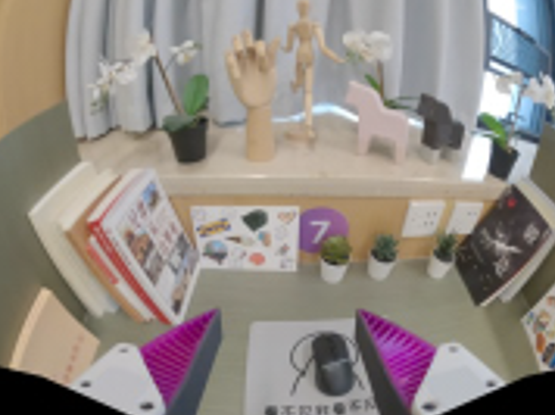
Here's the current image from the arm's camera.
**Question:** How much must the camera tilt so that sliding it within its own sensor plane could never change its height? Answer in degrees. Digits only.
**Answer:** 56

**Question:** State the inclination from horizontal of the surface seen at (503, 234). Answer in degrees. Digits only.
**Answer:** 63

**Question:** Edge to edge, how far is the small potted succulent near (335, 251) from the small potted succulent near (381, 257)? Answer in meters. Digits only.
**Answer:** 0.044

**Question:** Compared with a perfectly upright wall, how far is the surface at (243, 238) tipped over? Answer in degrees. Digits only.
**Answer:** 9

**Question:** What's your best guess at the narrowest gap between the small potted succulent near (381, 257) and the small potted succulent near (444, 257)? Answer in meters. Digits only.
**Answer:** 0.085

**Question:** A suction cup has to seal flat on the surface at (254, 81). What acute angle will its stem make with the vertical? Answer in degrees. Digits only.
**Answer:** 81

